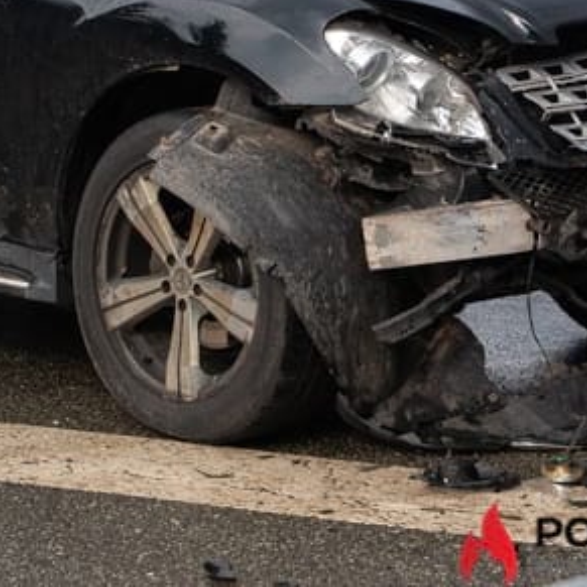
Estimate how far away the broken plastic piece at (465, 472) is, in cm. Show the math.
Endpoints: (421, 472), (520, 478)
Real size ≈ 19.5 cm
Size in the image = √((520 − 421)² + (478 − 472)²) = 99 px
Focal length ≈ 2520 px
Depth = focal length × real size ÷ size in the image = 2520 × 19.5 ÷ 99 = 496.4 cm
